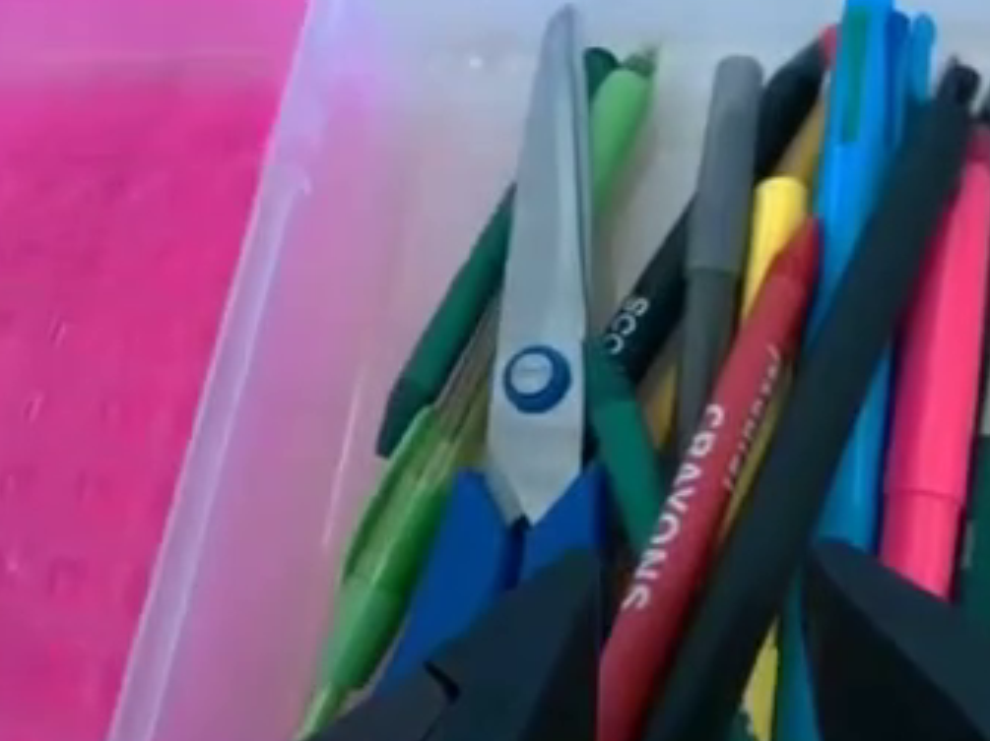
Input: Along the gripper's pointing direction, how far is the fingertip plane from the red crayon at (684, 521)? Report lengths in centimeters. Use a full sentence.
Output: The forward distance from the fingertips along the approach axis to the red crayon at (684, 521) is 2 centimeters.
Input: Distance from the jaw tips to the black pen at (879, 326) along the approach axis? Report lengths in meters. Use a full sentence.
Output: Depth-wise, along the approach, the black pen at (879, 326) lies in front of the fingers by 0.04 meters.
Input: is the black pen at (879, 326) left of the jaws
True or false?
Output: False.
